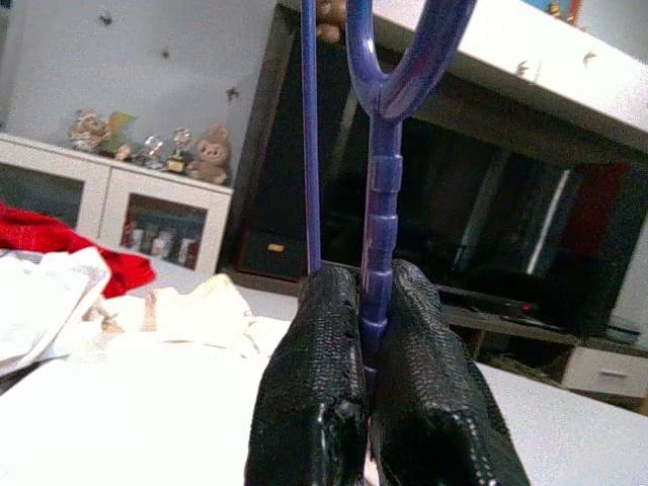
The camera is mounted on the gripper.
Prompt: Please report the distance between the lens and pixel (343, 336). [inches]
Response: 2.7 in

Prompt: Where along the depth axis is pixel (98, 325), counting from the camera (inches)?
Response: 14.0 in

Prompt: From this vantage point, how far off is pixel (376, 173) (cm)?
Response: 7.5 cm

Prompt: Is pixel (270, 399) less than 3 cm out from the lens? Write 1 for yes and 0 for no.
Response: 0

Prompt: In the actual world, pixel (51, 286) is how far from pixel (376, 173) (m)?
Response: 0.345 m

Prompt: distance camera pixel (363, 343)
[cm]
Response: 8.1 cm

